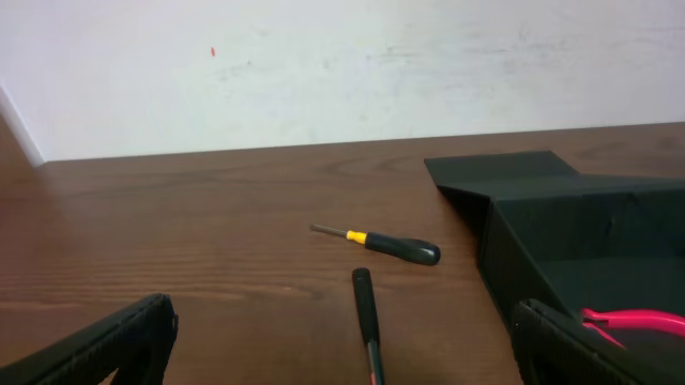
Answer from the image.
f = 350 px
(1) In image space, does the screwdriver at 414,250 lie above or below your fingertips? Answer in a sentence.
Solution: In the frame, the screwdriver at 414,250 is above the fingertips.
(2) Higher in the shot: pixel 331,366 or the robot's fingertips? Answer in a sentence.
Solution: The robot's fingertips are higher in the shot.
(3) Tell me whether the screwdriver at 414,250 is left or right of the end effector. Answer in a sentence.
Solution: To reach the screwdriver at 414,250, the hand has to go right.
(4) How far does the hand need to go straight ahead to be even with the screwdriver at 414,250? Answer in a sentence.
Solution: The screwdriver at 414,250 lies ahead of the gripper tips, along the gripper axis, by 21.4 cm.
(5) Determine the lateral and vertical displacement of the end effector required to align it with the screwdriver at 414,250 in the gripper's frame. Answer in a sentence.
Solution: The alignment correction needed for the screwdriver at 414,250 in the end effector's frame is 6.8 cm to the right and 13.1 cm down.
